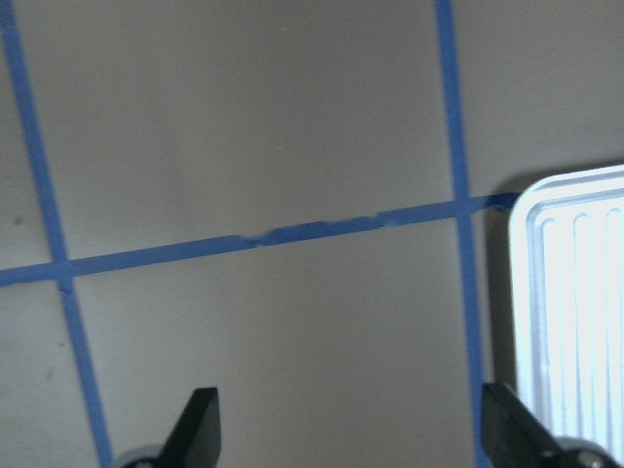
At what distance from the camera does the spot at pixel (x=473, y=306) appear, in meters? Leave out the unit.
0.280
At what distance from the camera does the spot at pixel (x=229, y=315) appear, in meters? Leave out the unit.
0.275
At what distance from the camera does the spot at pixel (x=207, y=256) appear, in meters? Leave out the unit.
0.268
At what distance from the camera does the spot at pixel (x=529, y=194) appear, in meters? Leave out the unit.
0.268
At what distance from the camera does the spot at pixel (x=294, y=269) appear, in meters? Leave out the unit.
0.272
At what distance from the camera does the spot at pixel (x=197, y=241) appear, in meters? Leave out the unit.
0.267
